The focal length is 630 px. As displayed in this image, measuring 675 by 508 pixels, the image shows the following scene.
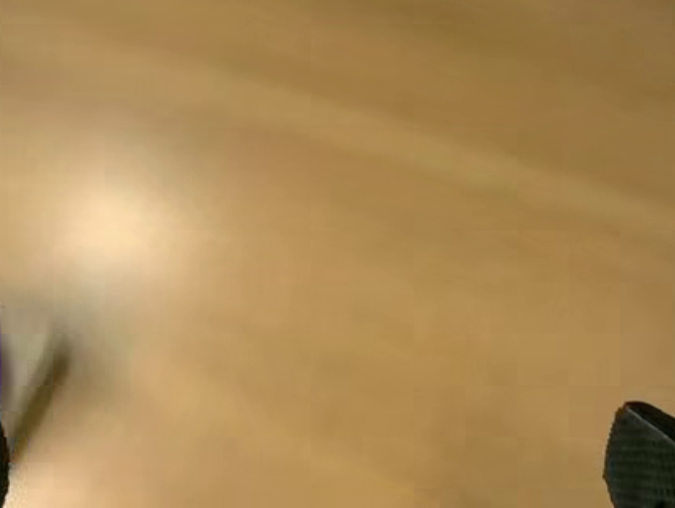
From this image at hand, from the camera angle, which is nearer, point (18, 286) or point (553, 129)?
point (18, 286)

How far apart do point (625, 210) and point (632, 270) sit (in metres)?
0.04

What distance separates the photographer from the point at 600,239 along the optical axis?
0.35m

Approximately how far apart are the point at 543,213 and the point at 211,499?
0.22m

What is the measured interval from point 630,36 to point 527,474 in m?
0.29

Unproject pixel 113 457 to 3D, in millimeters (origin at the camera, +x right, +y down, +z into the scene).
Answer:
(-100, 90, 280)

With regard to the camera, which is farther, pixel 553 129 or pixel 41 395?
pixel 553 129

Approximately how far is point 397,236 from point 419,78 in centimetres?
11.0

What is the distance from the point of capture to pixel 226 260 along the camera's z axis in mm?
322

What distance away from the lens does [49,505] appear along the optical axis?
0.27 meters

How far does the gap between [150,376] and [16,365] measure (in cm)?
5.9

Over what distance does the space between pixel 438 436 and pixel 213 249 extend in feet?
0.47

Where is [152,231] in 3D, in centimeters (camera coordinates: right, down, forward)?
(-9.7, -1.2, 32.5)

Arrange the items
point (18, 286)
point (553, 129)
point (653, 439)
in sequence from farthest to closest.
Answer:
point (553, 129) > point (18, 286) > point (653, 439)

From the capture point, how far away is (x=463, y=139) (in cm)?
36.6

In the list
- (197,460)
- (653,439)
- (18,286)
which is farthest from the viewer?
(18,286)

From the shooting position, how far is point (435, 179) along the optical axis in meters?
0.35

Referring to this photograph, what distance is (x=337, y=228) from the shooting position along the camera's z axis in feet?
1.10

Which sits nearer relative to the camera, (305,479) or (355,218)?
(305,479)

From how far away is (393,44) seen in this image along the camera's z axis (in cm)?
39.1

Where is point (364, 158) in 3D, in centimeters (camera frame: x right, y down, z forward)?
(1.5, -5.4, 35.4)

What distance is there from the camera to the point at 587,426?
30.6 centimetres

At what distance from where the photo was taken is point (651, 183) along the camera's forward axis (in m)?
0.37
